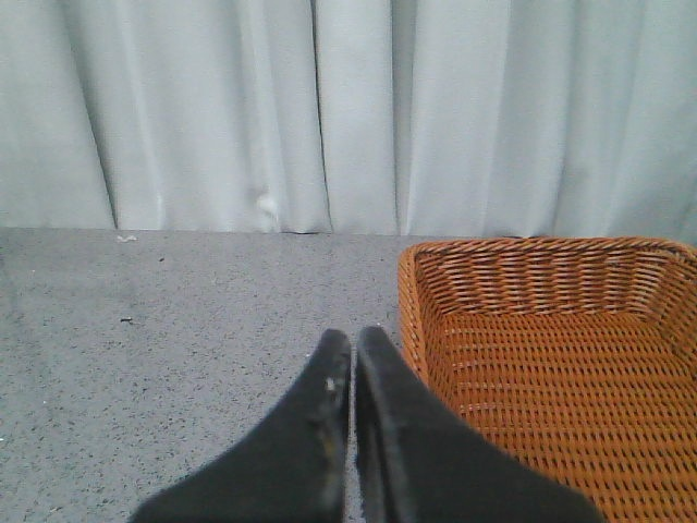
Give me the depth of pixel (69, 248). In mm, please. 635
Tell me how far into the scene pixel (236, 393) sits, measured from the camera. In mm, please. 395
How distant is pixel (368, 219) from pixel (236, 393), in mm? 302
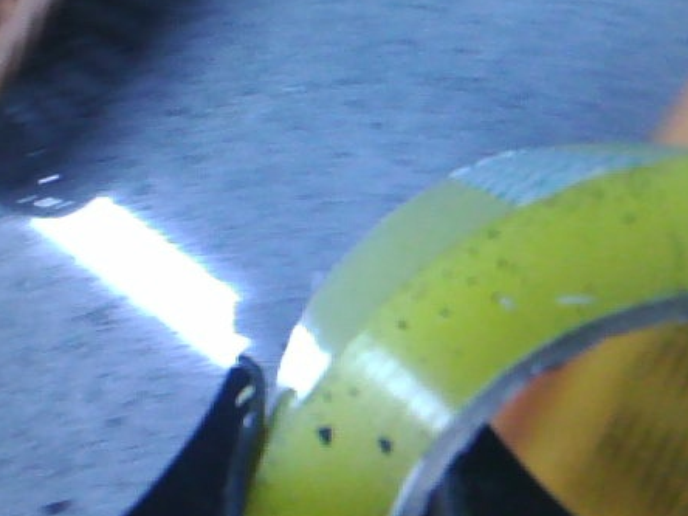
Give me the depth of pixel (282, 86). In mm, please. 254
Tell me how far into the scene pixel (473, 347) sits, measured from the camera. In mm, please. 76
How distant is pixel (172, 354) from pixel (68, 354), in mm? 36
